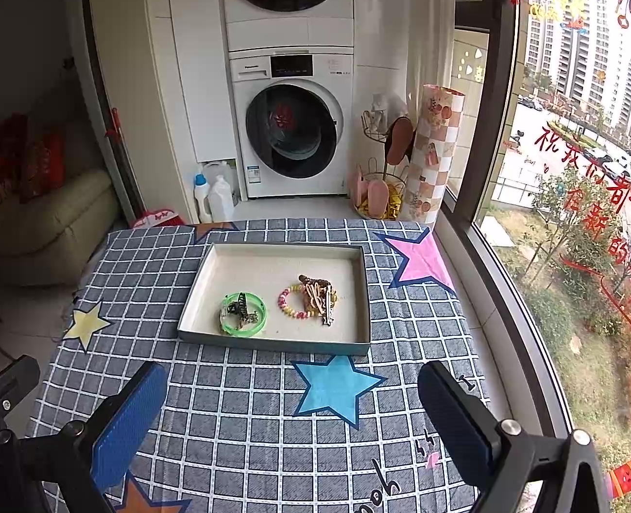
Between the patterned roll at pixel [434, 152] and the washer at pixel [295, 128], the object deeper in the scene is the washer.
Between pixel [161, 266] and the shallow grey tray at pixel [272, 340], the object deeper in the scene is pixel [161, 266].
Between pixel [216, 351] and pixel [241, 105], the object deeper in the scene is pixel [241, 105].
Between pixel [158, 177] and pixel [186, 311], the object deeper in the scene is pixel [158, 177].
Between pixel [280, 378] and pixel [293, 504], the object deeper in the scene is pixel [280, 378].
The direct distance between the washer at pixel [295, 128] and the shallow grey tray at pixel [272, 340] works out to one hundred seventeen centimetres.
